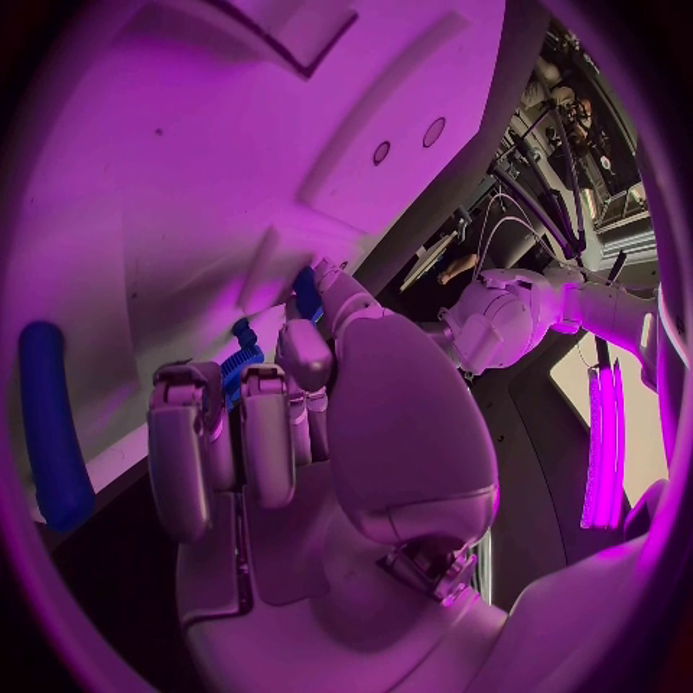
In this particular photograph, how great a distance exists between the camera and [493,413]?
198.5cm

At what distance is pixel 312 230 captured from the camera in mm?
109

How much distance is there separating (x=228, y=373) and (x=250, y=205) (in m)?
0.117

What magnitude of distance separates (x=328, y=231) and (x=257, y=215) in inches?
2.30

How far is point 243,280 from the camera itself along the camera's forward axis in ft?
0.326

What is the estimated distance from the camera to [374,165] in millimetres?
88

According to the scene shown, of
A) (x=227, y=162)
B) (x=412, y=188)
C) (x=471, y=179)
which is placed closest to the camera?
(x=227, y=162)

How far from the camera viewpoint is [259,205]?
7.1 cm

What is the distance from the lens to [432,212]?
29.8 cm

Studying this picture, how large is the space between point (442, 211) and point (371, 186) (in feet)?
1.129

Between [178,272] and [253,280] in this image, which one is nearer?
[178,272]

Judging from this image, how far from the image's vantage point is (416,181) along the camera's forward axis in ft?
0.456

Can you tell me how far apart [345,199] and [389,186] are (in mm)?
44

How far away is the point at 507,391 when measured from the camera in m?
1.976

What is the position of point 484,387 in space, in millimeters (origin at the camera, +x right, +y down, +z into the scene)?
(2122, 493, 2409)

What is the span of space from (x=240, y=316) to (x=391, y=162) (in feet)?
0.416

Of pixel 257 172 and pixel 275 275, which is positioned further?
pixel 275 275

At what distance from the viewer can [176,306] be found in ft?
0.233

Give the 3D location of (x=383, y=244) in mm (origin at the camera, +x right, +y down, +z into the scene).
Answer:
(56, -110, 245)

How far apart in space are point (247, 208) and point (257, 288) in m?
0.040

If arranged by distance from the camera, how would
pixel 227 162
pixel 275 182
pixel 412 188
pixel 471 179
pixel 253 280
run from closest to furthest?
pixel 227 162 → pixel 275 182 → pixel 253 280 → pixel 412 188 → pixel 471 179

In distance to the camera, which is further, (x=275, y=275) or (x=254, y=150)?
(x=275, y=275)

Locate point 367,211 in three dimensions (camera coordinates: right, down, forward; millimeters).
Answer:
(18, -77, 125)
